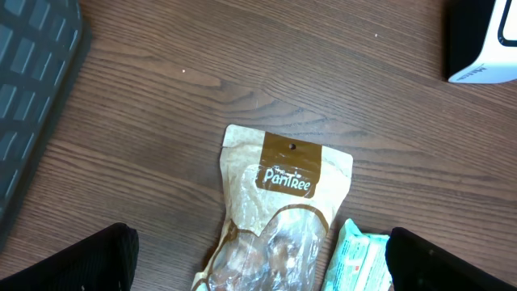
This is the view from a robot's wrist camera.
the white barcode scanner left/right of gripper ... right
